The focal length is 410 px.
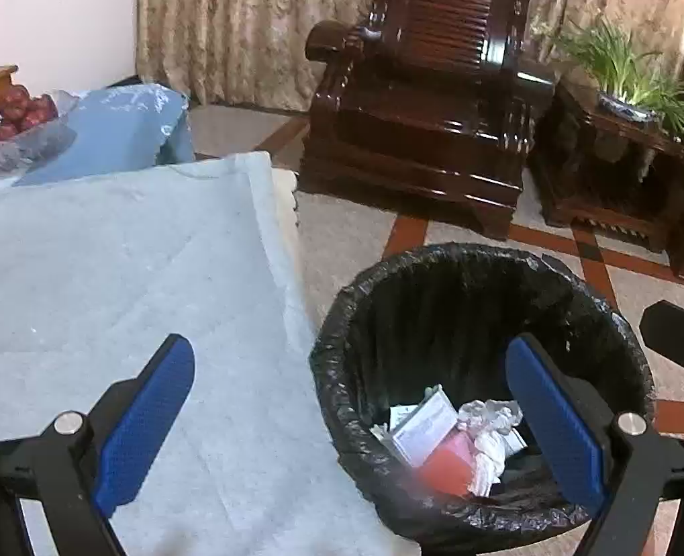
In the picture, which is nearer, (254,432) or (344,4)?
(254,432)

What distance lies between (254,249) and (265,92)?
2.037m

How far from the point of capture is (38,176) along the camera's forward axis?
58.0cm

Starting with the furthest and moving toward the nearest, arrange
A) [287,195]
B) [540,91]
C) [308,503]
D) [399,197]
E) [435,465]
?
[399,197] → [540,91] → [287,195] → [435,465] → [308,503]

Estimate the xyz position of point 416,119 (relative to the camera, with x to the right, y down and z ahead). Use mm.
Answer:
(245, -515, 1271)

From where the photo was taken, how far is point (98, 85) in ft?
6.369

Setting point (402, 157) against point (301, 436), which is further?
point (402, 157)

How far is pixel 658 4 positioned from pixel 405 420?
2.160 m

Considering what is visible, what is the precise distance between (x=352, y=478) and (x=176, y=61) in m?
2.566

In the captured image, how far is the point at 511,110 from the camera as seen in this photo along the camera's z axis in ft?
3.956

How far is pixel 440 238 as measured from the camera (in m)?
1.384

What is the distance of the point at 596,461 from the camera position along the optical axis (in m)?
0.066

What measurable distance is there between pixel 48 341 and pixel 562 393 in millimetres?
438

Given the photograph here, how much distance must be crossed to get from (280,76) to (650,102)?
6.187 feet

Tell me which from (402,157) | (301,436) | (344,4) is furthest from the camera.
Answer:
(344,4)

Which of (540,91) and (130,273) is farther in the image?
(540,91)

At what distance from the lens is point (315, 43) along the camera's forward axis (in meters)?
1.181

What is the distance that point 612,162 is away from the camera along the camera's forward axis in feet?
5.854

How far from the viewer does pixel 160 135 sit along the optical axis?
0.934 metres

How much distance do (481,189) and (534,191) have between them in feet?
1.939

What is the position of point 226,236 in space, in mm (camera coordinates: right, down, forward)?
(-141, -49, 490)

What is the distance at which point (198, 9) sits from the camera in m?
1.900

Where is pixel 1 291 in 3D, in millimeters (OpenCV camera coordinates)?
(-416, 31, 378)
